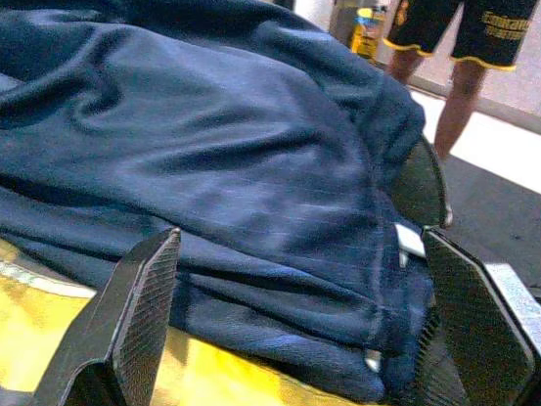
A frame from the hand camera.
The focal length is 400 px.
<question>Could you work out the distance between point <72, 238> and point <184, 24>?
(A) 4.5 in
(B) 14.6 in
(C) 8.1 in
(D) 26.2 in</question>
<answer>A</answer>
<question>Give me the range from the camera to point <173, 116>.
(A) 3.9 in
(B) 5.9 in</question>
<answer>B</answer>
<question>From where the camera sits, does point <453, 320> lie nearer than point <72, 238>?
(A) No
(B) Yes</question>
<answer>B</answer>
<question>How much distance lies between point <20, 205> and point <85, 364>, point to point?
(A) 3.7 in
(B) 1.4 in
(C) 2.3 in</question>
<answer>A</answer>
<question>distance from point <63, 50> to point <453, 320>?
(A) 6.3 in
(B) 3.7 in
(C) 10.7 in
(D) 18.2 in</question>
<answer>A</answer>
